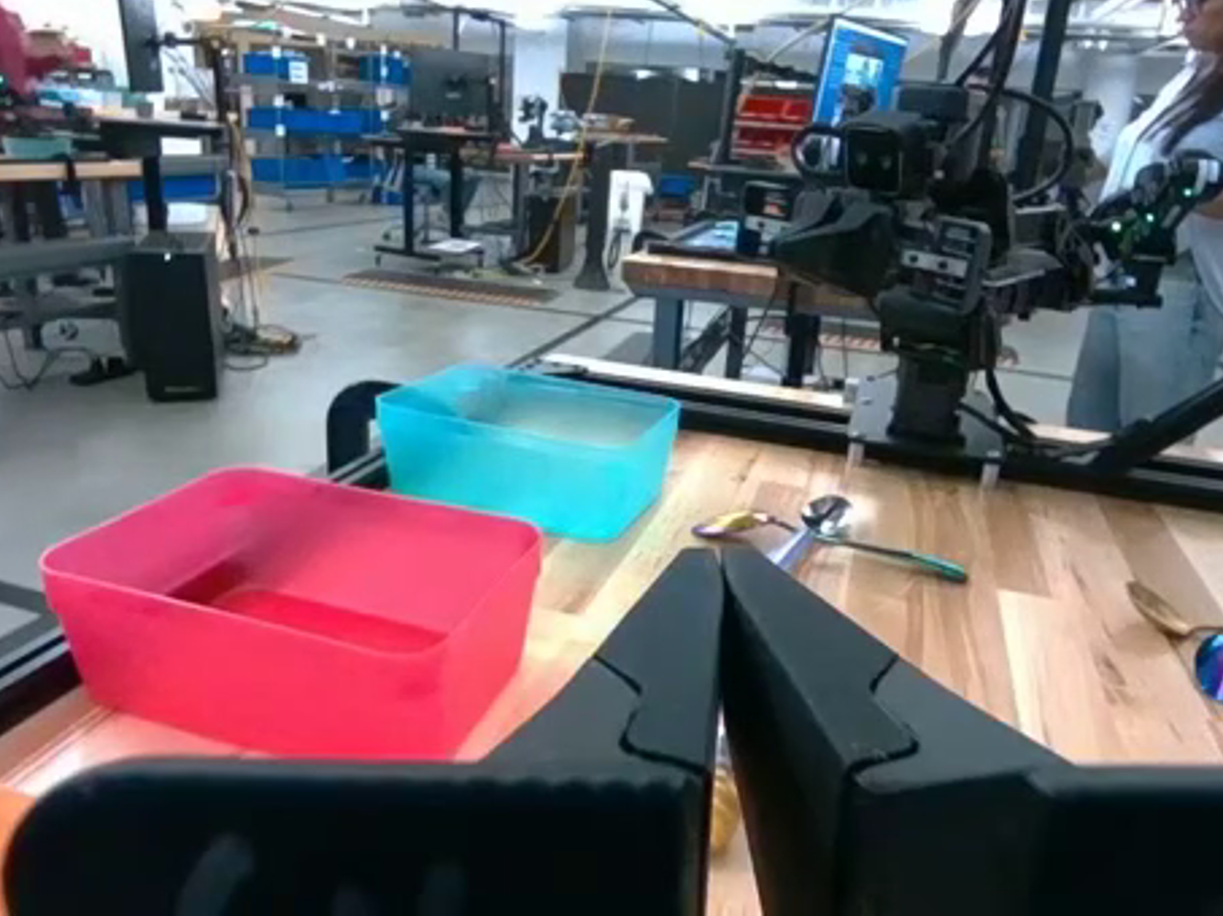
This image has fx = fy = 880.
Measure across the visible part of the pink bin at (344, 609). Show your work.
Real size ≈ 20.0 cm
Edge pixels: (40, 567), (517, 660)
Apparent size = √((517 - 40)² + (660 - 567)²) = 486 px
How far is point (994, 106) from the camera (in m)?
0.599
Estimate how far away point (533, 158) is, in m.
4.818
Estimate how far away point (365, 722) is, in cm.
34.3
